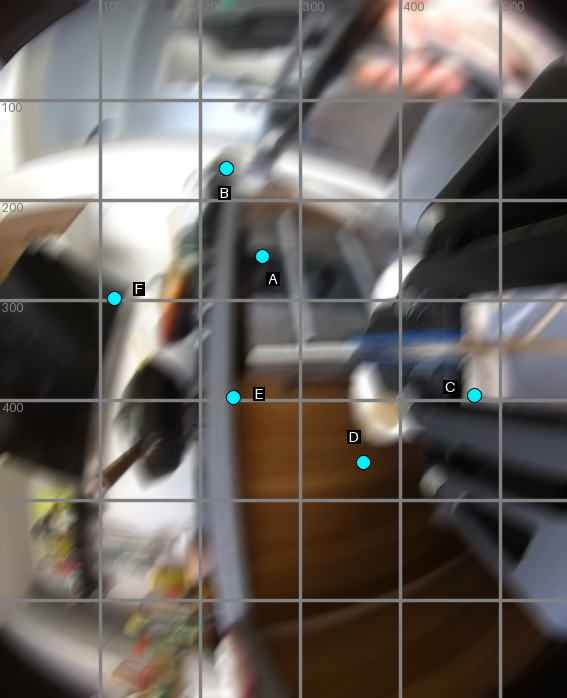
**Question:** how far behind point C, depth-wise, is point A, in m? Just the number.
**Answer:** 0.514

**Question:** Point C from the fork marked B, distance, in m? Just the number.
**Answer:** 1.049

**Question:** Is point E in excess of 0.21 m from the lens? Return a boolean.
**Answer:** true

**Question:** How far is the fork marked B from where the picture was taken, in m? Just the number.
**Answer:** 0.836

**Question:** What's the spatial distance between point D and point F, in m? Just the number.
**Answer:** 1.187

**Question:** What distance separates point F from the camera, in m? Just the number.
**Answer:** 1.035

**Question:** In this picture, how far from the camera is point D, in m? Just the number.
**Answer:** 0.462

